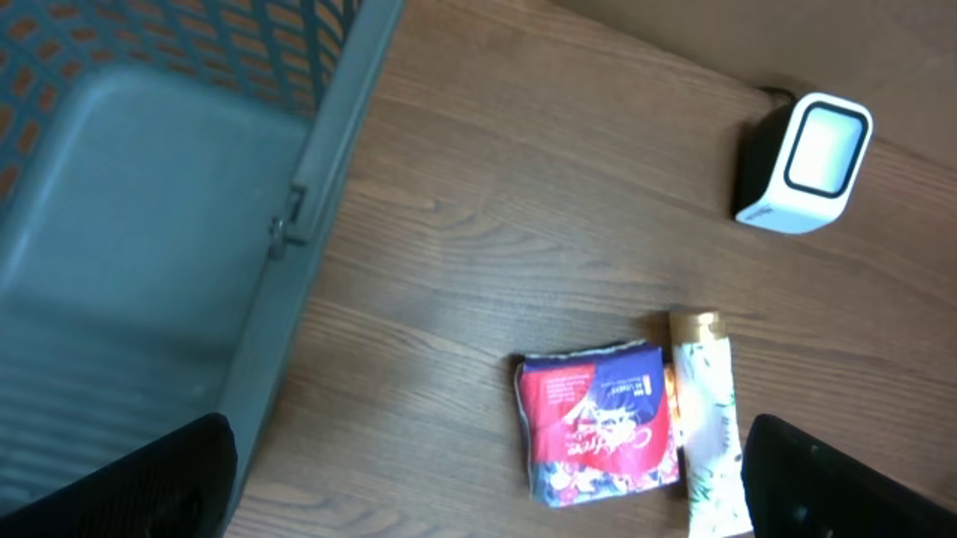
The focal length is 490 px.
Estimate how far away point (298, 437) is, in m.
0.421
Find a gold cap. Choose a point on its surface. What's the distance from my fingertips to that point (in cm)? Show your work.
Where the fingertips would meet: at (476, 442), depth ≈ 9.5 cm
Gold cap: at (696, 326), depth ≈ 44.0 cm
Ahead = object depth − fingertip depth = 44.0 − 9.5 = 34.5 cm
Right of the fingertips ≈ 19.7 cm
Down from the fingertips ≈ 1.7 cm
Total distance = √(ahead² + right² + down²) = √(34.5² + 19.7² + 1.7²) = 39.8 cm
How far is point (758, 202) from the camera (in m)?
0.485
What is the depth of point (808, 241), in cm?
54.2
